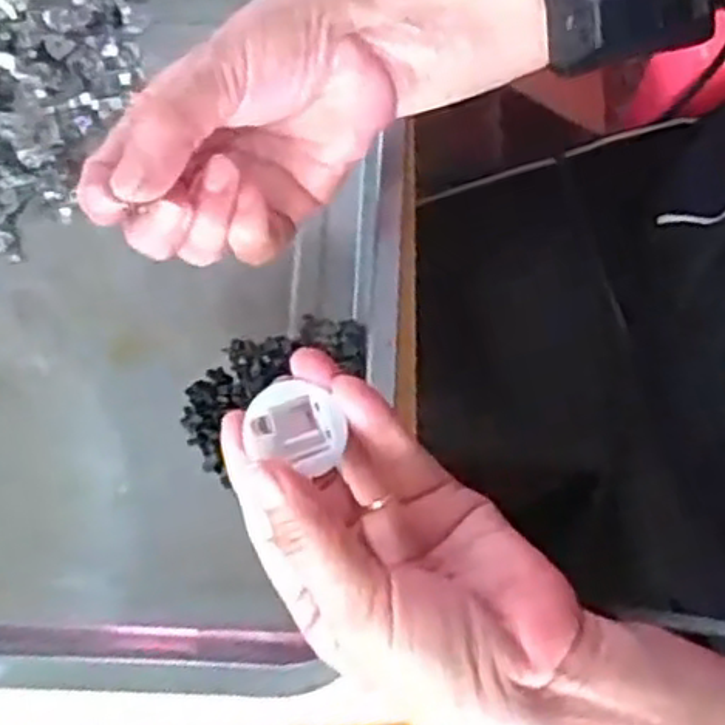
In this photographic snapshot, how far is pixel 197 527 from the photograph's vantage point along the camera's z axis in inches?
16.88

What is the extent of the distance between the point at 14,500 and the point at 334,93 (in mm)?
232

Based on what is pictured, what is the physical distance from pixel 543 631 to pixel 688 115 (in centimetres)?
33.1

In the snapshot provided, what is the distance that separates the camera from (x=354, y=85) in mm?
348

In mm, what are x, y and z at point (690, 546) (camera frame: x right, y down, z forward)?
(157, 87, 440)

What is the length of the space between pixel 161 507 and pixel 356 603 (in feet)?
0.532

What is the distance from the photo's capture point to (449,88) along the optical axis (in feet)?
1.225

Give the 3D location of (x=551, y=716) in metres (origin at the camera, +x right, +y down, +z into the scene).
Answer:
(0.058, 0.107, 0.289)

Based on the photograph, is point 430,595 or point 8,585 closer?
point 430,595

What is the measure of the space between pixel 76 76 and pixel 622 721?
386 mm

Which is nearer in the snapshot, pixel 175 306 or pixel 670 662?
pixel 670 662

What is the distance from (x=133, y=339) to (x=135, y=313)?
13 millimetres

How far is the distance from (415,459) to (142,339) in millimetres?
177

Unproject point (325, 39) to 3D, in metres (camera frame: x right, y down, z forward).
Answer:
(-0.013, -0.119, 0.337)

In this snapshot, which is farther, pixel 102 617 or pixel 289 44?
pixel 102 617

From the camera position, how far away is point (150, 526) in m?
0.431

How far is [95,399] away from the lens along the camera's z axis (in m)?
0.445

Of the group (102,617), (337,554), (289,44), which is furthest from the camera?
(102,617)

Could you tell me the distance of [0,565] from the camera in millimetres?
430

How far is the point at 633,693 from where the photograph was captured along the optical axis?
294mm

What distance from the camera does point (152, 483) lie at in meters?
0.435

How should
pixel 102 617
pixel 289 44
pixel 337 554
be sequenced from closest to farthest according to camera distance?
1. pixel 337 554
2. pixel 289 44
3. pixel 102 617

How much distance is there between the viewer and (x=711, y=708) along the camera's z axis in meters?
0.293
